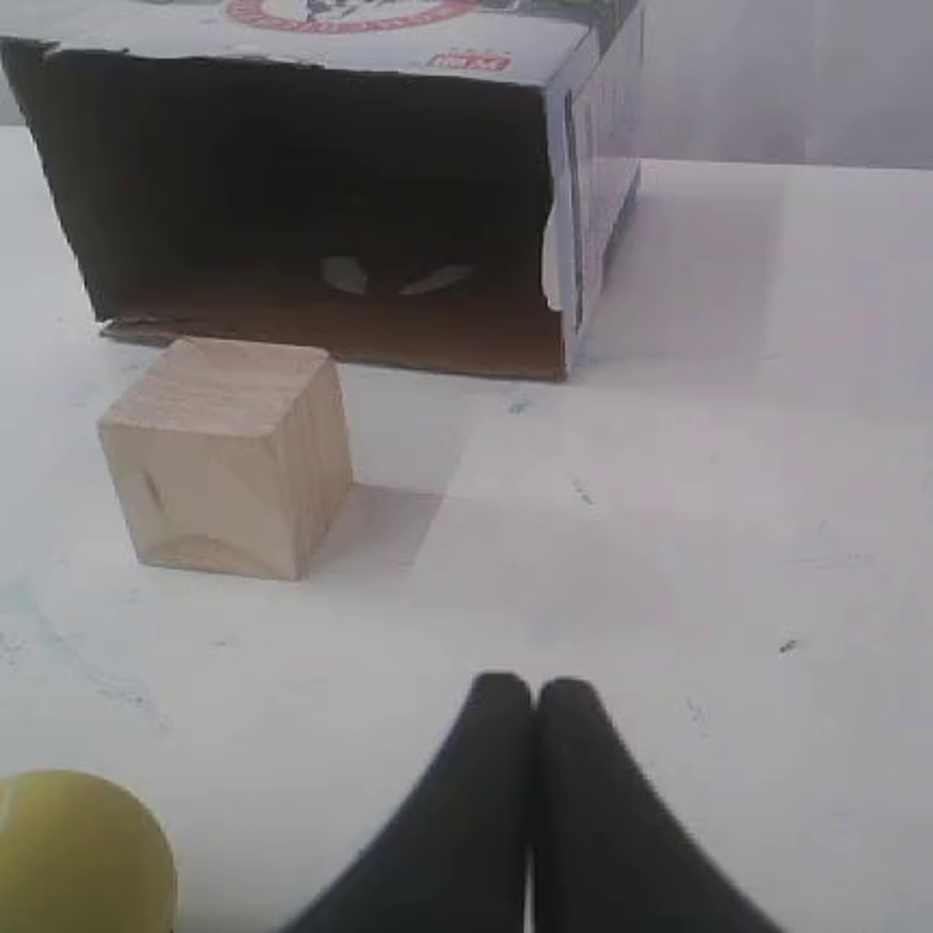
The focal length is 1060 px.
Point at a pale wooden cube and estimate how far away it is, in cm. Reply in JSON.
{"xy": [226, 444], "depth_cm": 34.9}
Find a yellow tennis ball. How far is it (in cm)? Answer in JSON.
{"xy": [33, 897], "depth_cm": 22.7}
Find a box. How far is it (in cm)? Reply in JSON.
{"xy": [395, 182], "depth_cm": 65.8}
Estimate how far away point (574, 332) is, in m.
0.487
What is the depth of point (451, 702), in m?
0.331
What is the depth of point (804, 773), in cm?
30.4
